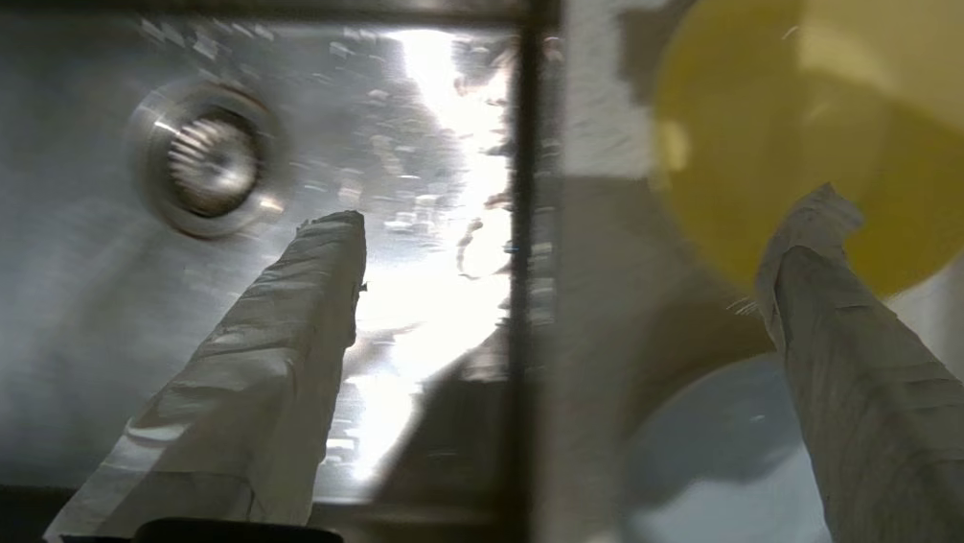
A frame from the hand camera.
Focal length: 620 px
In this image, is the round drain strainer located at [203, 131] narrower than 20 cm?
a. No b. Yes
b. Yes
Determine whether the round drain strainer located at [203, 131] or the small round yellow plastic bowl is closer to the camera.
a. the round drain strainer b. the small round yellow plastic bowl
b. the small round yellow plastic bowl
